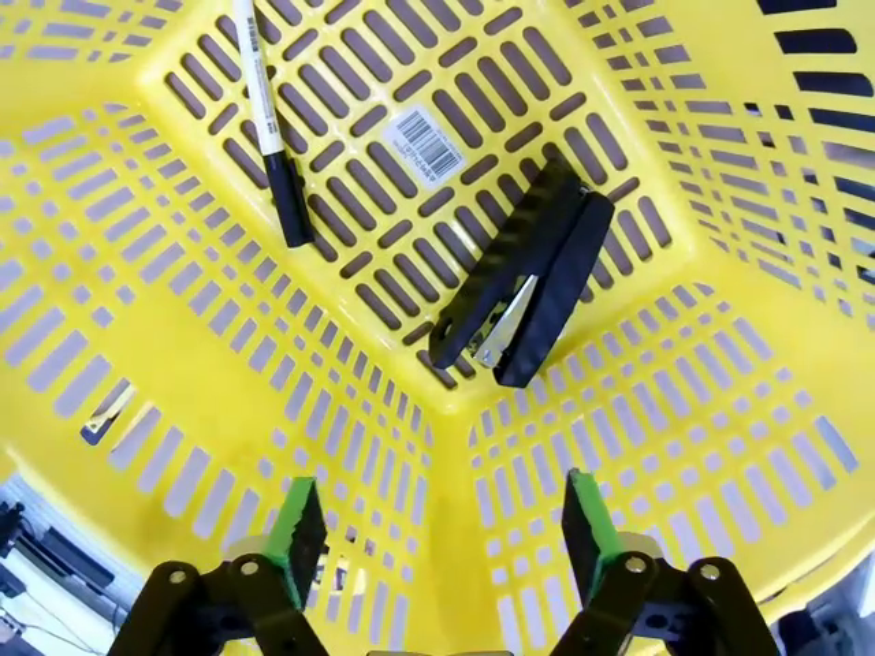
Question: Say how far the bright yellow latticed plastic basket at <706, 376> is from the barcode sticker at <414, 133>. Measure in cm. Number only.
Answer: 18.2

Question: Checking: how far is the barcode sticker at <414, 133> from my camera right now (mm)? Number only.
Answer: 231

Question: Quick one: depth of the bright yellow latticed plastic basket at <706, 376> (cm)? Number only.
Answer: 20.7

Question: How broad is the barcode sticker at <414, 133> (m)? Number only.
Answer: 0.024

